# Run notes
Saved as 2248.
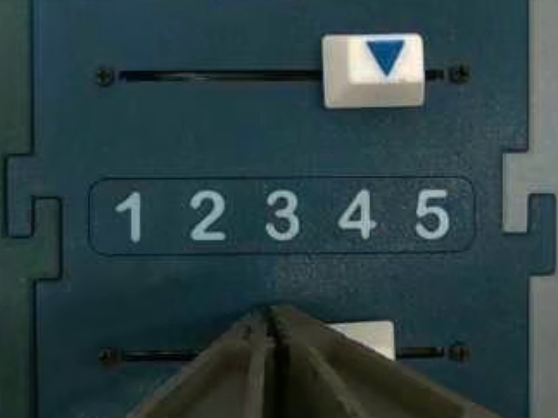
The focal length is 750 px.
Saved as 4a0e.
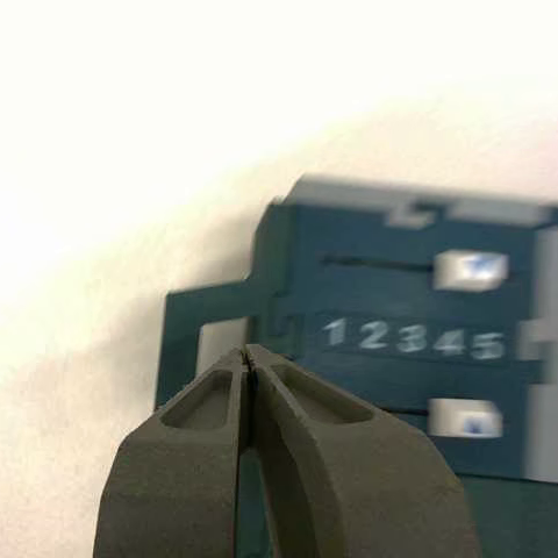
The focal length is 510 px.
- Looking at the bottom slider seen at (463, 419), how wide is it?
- 1.5 centimeters
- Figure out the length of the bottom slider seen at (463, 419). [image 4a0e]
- 3.0 centimeters
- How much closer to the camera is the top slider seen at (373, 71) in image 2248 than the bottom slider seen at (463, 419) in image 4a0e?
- 5.6 centimeters
